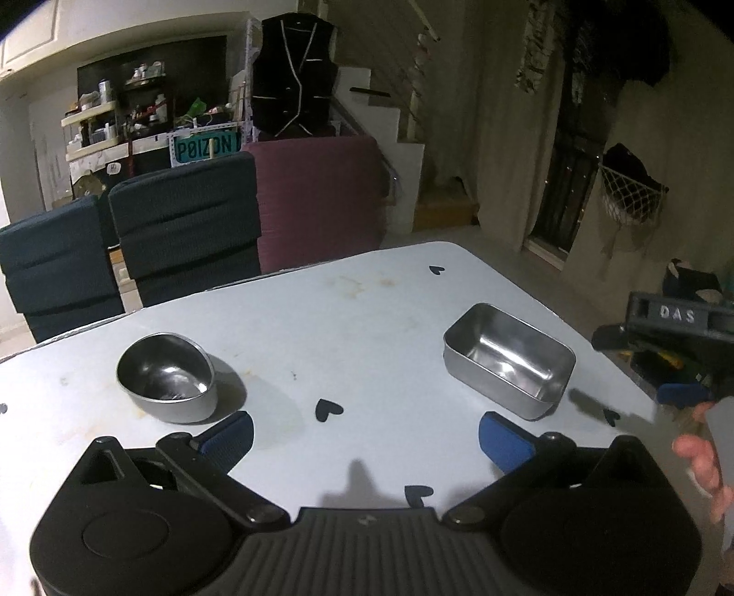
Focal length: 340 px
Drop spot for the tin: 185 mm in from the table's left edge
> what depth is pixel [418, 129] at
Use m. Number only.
1.94
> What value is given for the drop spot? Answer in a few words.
185 mm
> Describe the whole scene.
A white table with dark heart-shaped marks holds two empty metal containers, one rounded and one rectangular. Dark chairs and a maroon one stand along the far side, with cluttered shelves and a staircase behind them. The gripper's black jaws with blue pads are at the bottom, and part of another device with a hand by it shows at the right edge.
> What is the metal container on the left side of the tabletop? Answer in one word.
Bowl
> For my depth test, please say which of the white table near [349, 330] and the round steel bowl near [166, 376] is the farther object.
white table
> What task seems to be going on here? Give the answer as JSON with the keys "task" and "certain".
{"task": "handling the metal containers on the table with grippers", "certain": false}
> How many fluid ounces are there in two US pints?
Two US pints are 32 US fluid ounces.
